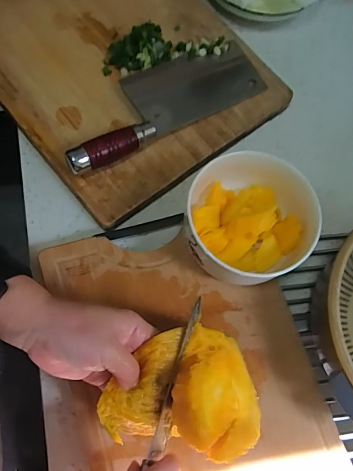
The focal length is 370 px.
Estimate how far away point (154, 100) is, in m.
0.415
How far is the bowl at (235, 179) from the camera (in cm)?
37.3
